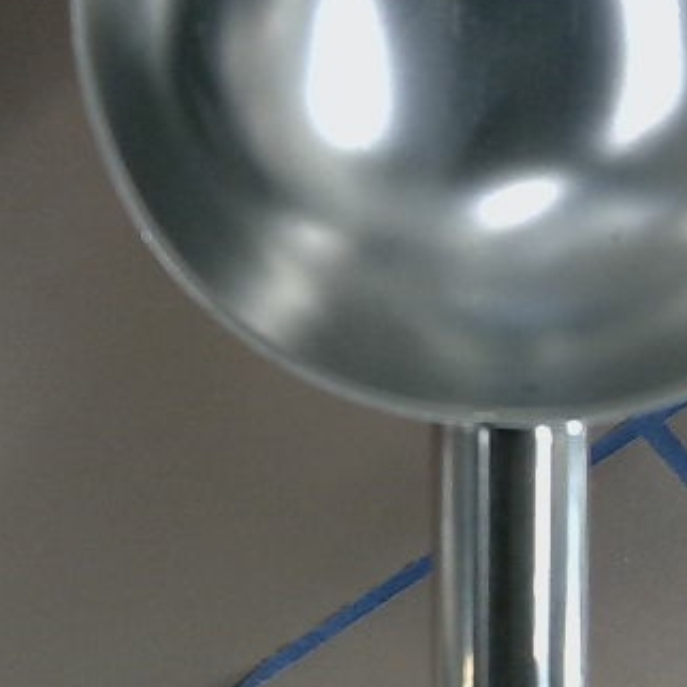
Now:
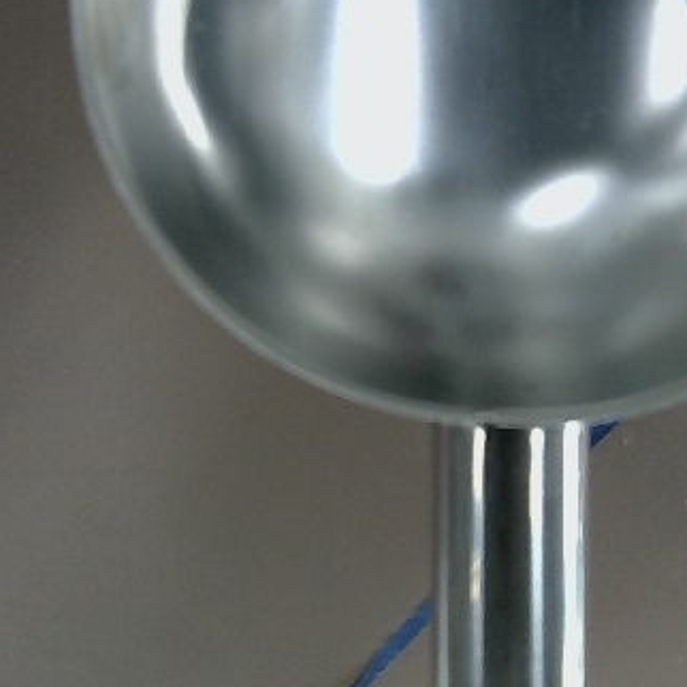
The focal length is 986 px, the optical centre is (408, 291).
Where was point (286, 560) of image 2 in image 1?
[193, 552]
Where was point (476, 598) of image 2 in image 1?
moved
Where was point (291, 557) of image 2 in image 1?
[199, 551]
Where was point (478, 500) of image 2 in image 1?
moved
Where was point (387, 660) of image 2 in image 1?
[274, 669]
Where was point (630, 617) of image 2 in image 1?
hidden
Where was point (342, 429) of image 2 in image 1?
[293, 427]
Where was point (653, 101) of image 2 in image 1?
moved
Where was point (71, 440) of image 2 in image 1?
out of view
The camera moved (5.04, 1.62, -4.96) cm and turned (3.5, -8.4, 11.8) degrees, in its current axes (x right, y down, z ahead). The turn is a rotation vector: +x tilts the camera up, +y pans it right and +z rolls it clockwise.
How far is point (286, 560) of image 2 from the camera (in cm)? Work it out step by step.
Match in image 1: (193, 552)
Lens distortion: small
Corrected for the turn = (193, 552) rotated by (-3.5, 8.4, -11.8) degrees = (401, 636)
Disparity in x = 401 - 286 = 115 px
Pixels from centre = 401 - 408 = -7 px
Depth = (focal length * move right - pixels from centre * move ahead) / disparity = (986 * 5.04 - (-7) * (-4.96)) / 115 = (4969.44 - 34.72) / 115 = 4934.72 / 115 = 42.9 cm
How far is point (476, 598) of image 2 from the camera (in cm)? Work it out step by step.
Match in image 1: it moved, so can't triangulate
Estimated depth ≈ 11.2 cm
